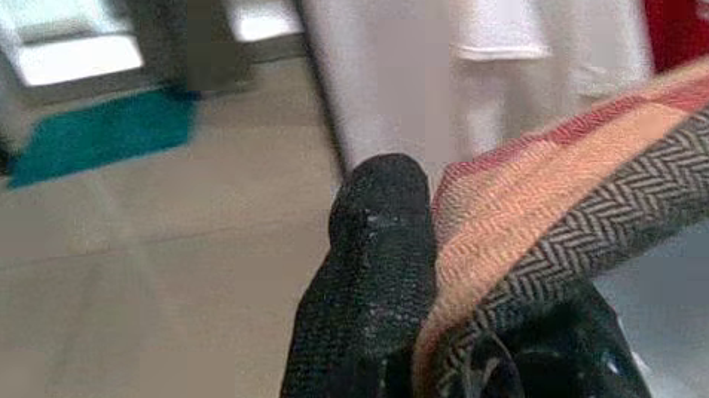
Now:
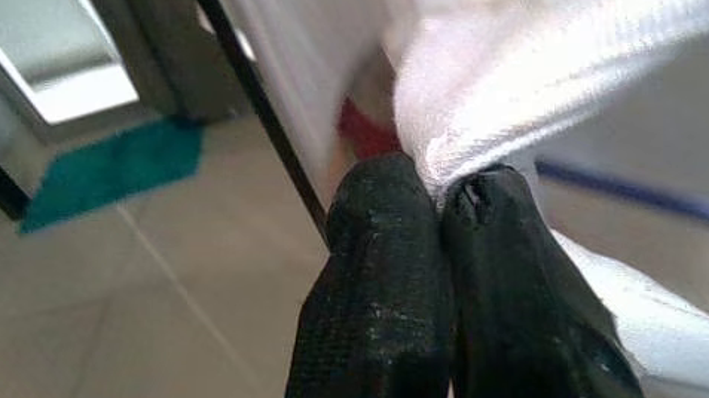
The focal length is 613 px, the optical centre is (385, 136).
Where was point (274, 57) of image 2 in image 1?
[324, 21]
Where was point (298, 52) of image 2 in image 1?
[348, 18]
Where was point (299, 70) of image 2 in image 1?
[346, 35]
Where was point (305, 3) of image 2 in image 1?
out of view
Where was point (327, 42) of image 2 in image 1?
[379, 10]
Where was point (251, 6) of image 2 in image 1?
out of view
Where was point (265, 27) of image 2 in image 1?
out of view
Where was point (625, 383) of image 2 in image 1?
on the gripper
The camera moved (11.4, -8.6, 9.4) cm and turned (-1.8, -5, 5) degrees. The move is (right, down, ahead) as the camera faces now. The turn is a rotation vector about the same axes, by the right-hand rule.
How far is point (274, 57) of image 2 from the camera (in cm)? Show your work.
Same point in image 1: (324, 21)
Lens distortion: small
Without the rotation = (324, 21) rotated by (1.8, 5, -5) degrees = (367, 5)
Disparity in x = 367 - 274 = 93 px
Pixels from centre = 367 - 385 = -18 px
Depth = (focal length × move right - pixels from centre × move ahead) / disparity = (613 × 11.4 - (-18) × 9.4) / 93 = (6988.2 - (-169.2)) / 93 = 7157.4 / 93 = 77.0 cm
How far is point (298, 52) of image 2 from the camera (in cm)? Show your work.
Same point in image 1: (348, 18)
Lens distortion: small
Without the rotation = (348, 18) rotated by (1.8, 5, -5) degrees = (390, 0)
Disparity in x = 390 - 298 = 92 px
Pixels from centre = 390 - 385 = 5 px
Depth = (focal length × move right - pixels from centre × move ahead) / disparity = (613 × 11.4 - 5 × 9.4) / 92 = (6988.2 - 47) / 92 = 6941.2 / 92 = 75.4 cm
